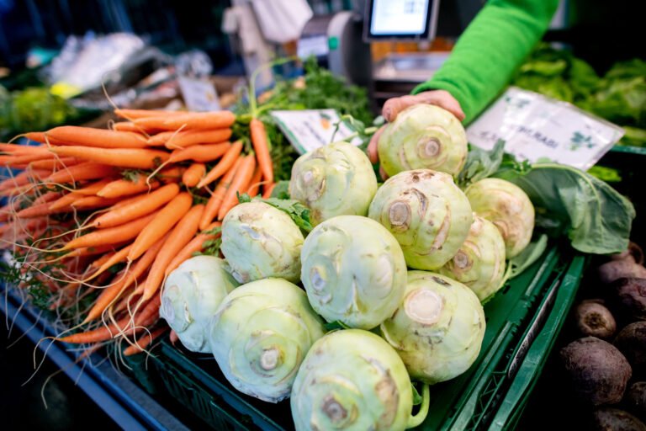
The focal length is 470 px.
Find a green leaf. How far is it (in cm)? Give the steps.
Pixel: (576, 205)
Edges: (505, 167), (628, 237)
Size in pixels = √((628 − 505)² + (237 − 167)²) = 142 px
Physical size ≈ 17.0 cm
Depth = focal length × physical size / size in pixels = 470 × 17.0 / 142 = 56.3 cm
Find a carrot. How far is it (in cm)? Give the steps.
Pixel: (115, 156)
Edges: (50, 150), (167, 159)
Size in pixels = √((167 − 50)² + (159 − 150)²) = 117 px
Physical size ≈ 14.8 cm
Depth = focal length × physical size / size in pixels = 470 × 14.8 / 117 = 59.5 cm
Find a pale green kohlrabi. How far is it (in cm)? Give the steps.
Pixel: (264, 337)
Edges: (249, 394), (279, 279)
Size in pixels = √((279 − 249)² + (394 − 279)²) = 119 px
Physical size ≈ 9.7 cm
Depth = focal length × physical size / size in pixels = 470 × 9.7 / 119 = 38.3 cm
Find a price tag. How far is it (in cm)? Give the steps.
Pixel: (544, 129)
Edges: (477, 119), (616, 141)
Size in pixels = √((616 − 477)² + (141 − 119)²) = 141 px
Physical size ≈ 20.0 cm
Depth = focal length × physical size / size in pixels = 470 × 20.0 / 141 = 66.7 cm
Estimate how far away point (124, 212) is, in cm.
58.3
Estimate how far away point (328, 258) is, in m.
0.370
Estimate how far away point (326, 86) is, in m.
0.887
